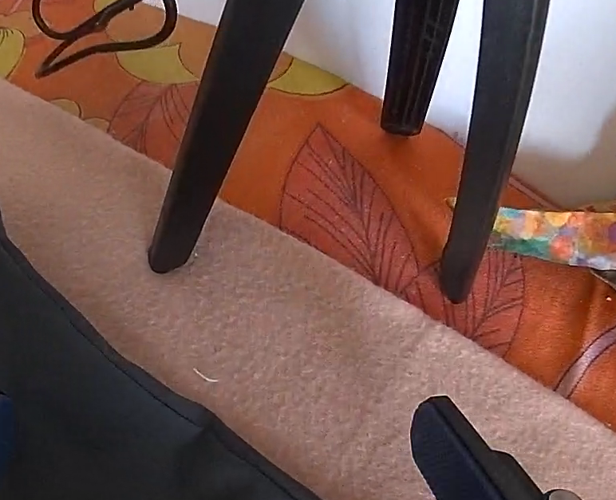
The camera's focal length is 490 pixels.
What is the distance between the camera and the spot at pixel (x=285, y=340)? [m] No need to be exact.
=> roughly 0.13 metres
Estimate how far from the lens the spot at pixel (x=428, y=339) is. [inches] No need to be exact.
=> roughly 5 inches
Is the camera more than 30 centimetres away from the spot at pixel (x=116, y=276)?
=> nope
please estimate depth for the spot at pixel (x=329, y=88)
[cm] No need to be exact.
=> roughly 19 centimetres
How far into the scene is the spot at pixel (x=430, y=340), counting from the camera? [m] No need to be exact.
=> roughly 0.13 metres
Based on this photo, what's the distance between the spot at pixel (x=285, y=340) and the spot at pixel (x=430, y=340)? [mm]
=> roughly 41 millimetres
